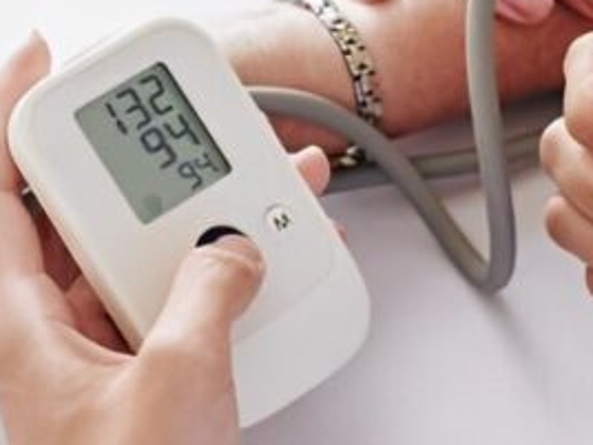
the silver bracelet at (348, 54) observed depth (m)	0.848
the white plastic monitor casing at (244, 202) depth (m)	0.746
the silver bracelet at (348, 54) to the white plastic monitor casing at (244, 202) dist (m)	0.116
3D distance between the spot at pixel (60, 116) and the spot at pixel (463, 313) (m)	0.149
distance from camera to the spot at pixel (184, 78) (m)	0.752
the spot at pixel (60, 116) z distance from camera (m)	0.739
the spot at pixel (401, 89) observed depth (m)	0.845
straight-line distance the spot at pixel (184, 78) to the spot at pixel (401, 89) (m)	0.117
